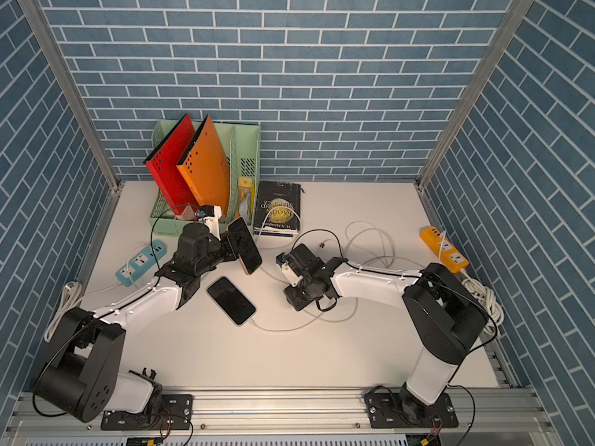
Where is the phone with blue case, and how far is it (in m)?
(238, 308), 0.913 m
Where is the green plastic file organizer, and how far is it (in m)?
(240, 144), 1.069 m
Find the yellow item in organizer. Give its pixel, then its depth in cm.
(246, 208), 109.6 cm
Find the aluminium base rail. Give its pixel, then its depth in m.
(273, 431), 0.737 m
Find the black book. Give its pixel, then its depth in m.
(278, 214), 1.102 m
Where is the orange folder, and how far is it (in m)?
(201, 163), 0.886 m
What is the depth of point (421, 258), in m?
1.023
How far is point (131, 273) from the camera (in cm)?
94.9
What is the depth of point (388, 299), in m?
0.559
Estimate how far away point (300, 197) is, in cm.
116.8
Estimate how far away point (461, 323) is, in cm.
48.8
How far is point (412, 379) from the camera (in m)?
0.631
